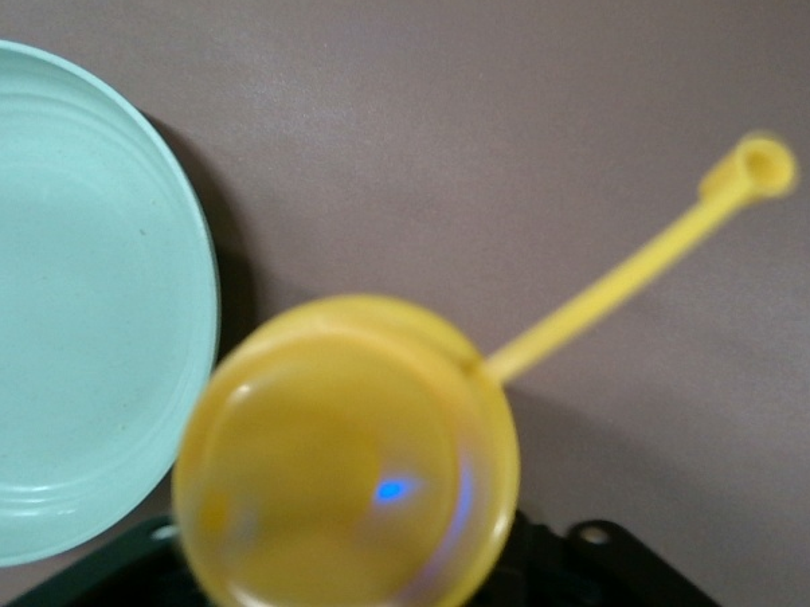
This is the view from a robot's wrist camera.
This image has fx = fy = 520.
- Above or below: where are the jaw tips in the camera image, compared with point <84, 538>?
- Above
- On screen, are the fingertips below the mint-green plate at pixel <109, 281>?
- Yes
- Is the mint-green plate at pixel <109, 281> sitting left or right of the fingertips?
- Left
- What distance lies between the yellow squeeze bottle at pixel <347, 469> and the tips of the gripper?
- 6.9 cm
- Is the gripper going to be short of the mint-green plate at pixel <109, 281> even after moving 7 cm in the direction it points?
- No
